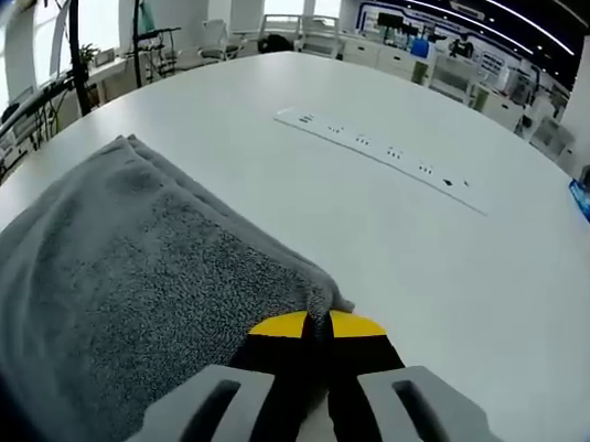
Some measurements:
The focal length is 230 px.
1. What depth would a depth sensor at the camera report for the white power strip at (382, 155) (cm)?
24.8
2. Estimate how far the spot at (126, 146) lies from the white power strip at (382, 155) in the physical scene. Answer in cm.
31.3
3. Compare the depth of the spot at (329, 104) and the spot at (324, 40); which is closer to the camera?
spot at (329, 104)
4. Tell me the distance between the camera and the spot at (186, 66). Answer in cm.
212.3
5. Is the spot at (401, 55) nearer than 400cm to the camera or not? Write 1 for yes and 0 for no.
1
